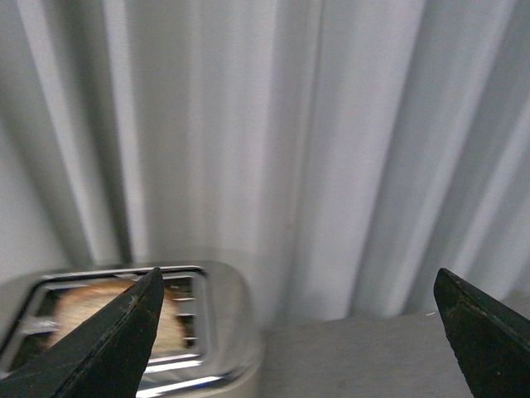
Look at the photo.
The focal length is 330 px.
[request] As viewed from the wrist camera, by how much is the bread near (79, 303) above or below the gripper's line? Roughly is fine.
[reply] 18 centimeters down
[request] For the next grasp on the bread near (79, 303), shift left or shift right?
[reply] Left
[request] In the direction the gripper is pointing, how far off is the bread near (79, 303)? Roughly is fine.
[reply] 15 centimeters
